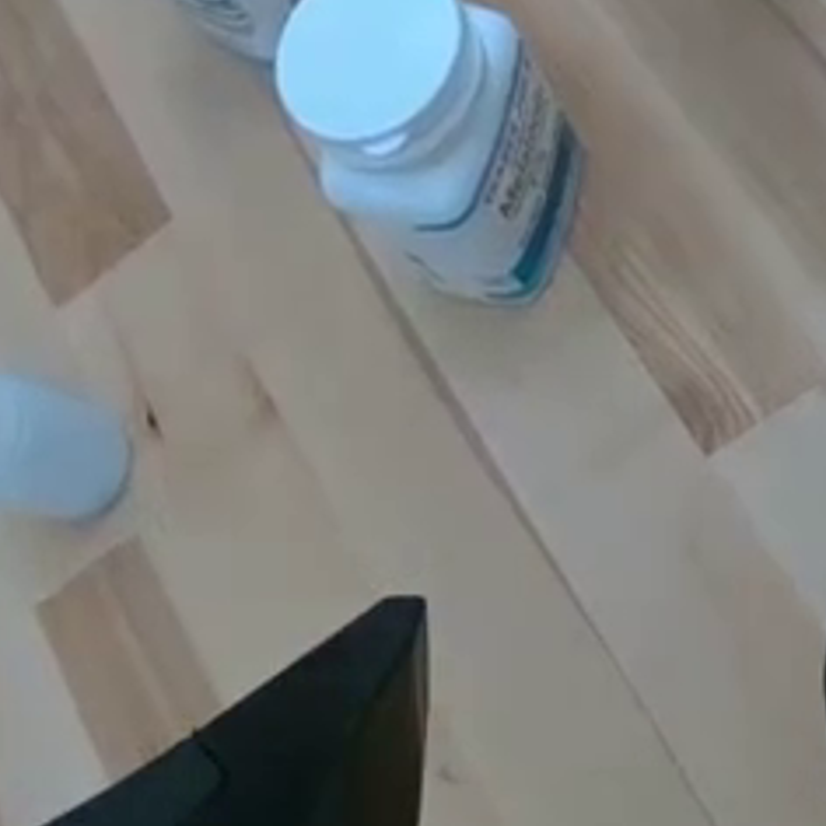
the white bottle at pixel (414, 92) measured width = 5 cm
the white bottle at pixel (414, 92) distance from lens = 22 cm
